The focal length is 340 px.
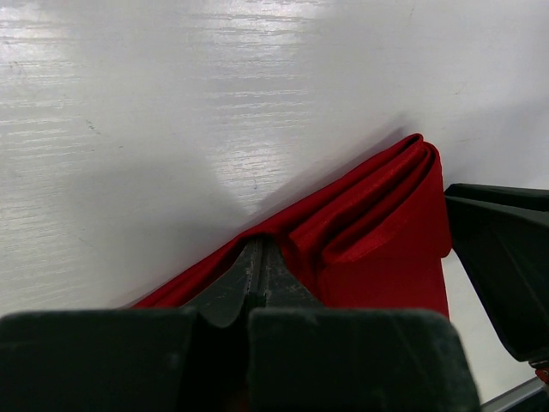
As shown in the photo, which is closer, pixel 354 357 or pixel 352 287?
pixel 354 357

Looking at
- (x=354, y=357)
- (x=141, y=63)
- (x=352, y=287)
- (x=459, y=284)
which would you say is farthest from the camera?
(x=459, y=284)

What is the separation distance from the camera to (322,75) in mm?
130

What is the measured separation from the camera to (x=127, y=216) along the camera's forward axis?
4.94 inches

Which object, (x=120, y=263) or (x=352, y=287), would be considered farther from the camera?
(x=352, y=287)

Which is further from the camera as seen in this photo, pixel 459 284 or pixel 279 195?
pixel 459 284

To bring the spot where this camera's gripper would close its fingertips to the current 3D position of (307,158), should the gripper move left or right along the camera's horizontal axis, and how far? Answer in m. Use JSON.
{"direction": "right", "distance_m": 0.019}

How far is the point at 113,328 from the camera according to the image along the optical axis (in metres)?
0.033

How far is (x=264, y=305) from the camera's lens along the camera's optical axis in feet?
0.259

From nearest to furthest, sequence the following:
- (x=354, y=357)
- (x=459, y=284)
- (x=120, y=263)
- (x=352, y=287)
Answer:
1. (x=354, y=357)
2. (x=120, y=263)
3. (x=352, y=287)
4. (x=459, y=284)

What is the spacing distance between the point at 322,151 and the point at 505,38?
105 millimetres

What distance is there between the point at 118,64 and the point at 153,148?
2.8 cm

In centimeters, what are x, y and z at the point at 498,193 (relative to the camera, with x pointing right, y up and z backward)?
(10.4, 0.8, -15.7)

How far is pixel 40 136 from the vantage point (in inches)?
4.09

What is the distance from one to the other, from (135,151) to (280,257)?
0.206 feet

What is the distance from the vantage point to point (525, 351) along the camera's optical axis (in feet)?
0.452

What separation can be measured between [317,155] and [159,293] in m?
0.090

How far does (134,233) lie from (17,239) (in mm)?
37

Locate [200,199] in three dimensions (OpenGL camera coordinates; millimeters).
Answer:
(-30, 4, -134)

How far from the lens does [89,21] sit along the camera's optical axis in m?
0.096

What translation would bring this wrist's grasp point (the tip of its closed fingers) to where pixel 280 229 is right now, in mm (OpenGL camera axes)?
(8, 8, 3)

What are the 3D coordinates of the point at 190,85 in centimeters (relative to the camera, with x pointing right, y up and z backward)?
(-3.0, 4.3, -11.4)

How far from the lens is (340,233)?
0.486ft

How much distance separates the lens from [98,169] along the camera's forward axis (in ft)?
0.376

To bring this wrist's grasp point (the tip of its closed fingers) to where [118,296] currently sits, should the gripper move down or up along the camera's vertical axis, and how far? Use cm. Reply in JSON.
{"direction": "down", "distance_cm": 1.9}

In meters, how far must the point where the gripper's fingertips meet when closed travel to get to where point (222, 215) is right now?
0.024

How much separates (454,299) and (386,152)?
15.1 centimetres
